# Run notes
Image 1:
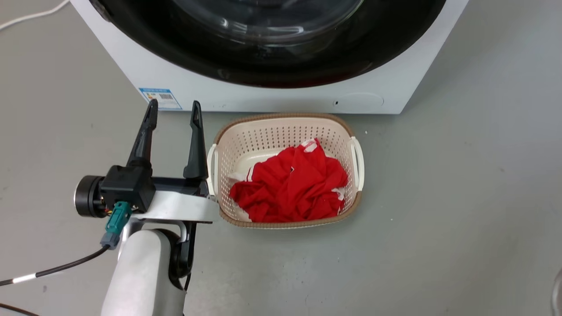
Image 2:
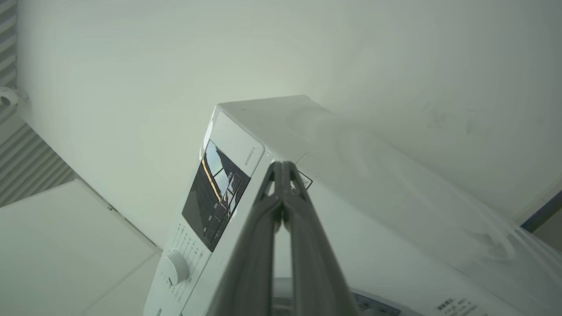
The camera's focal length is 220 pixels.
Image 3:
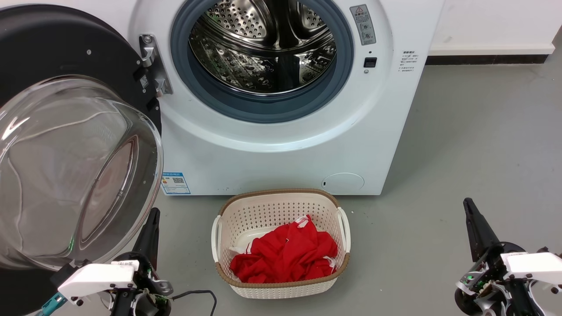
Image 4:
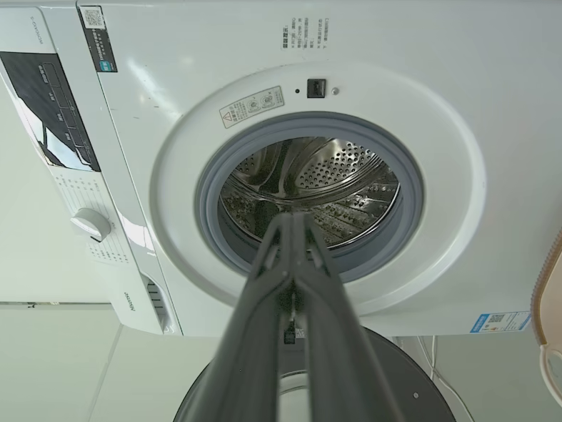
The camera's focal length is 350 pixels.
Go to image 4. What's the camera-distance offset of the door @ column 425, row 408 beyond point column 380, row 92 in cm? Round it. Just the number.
15
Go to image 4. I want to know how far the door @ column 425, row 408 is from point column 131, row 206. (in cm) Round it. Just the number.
56
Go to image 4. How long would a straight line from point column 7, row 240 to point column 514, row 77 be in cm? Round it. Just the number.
167
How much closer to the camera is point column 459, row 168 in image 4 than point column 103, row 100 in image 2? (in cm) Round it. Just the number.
73
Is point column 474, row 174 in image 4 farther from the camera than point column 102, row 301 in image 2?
No.
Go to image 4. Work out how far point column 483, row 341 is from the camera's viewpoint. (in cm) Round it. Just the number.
94
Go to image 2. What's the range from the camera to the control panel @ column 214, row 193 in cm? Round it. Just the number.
33
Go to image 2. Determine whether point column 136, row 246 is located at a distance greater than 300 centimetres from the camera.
No.
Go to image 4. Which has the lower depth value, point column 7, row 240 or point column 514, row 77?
point column 514, row 77
